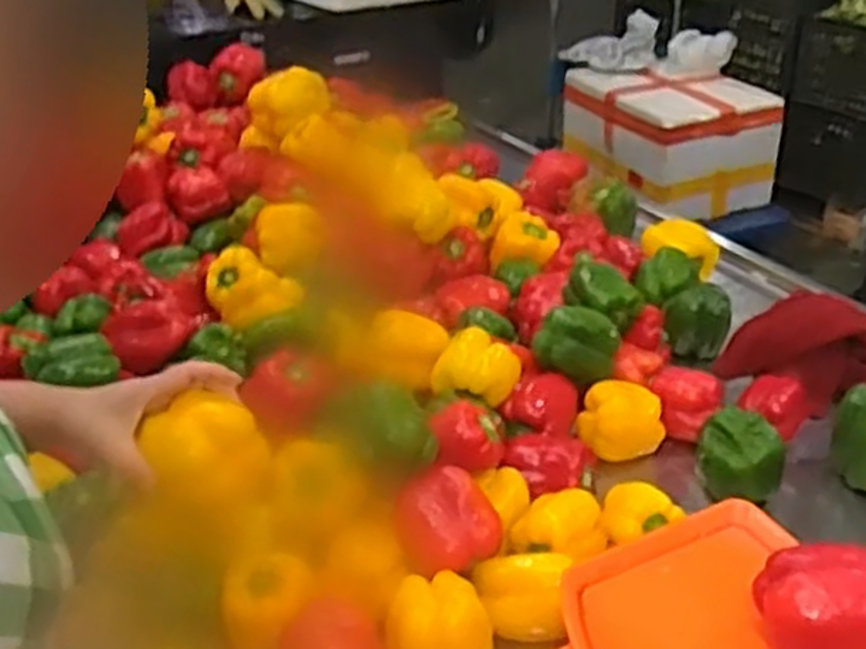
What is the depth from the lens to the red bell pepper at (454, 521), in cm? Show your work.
Edge pixels: (420, 474), (472, 567)
Real size across the line of sight ≈ 9.4 cm
Size in pixels = √((472 - 420)² + (567 - 474)²) = 107 px
Focal length ≈ 990 px
Distance from the camera = focal length · real size / size in pixels = 990 · 9.4 / 107 = 87.0 cm
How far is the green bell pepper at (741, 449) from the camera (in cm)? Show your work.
Edge pixels: (741, 408), (741, 499)
Real size across the line of sight ≈ 9.5 cm
Size in pixels = 499 - 408 = 91 px
Distance from the camera = focal length · real size / size in pixels = 990 · 9.5 / 91 = 103.4 cm
